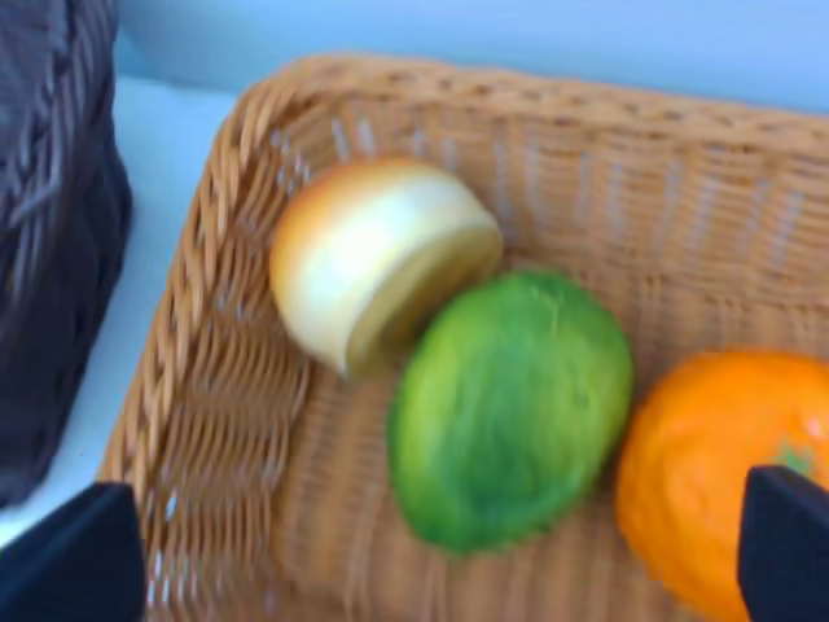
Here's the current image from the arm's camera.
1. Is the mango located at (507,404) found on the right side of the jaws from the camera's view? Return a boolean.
True
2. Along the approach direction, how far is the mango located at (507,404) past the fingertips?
About 8.4 centimetres
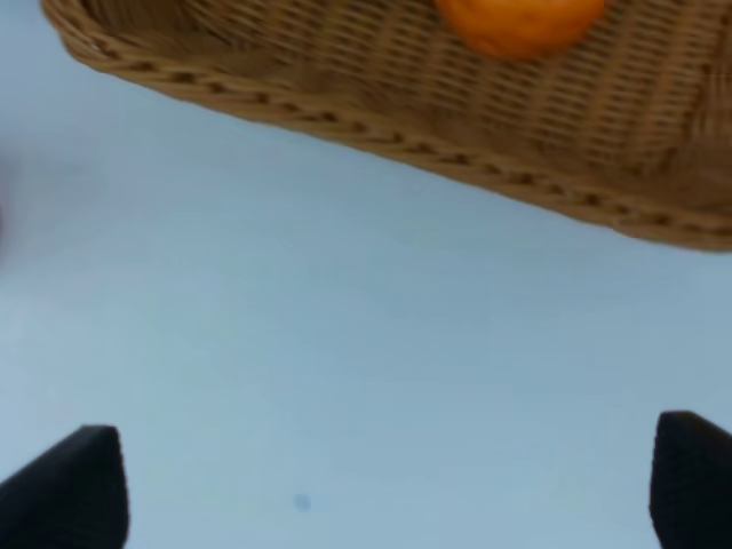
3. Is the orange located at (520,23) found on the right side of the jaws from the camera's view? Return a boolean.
True
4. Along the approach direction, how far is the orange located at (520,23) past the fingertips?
About 18.0 centimetres
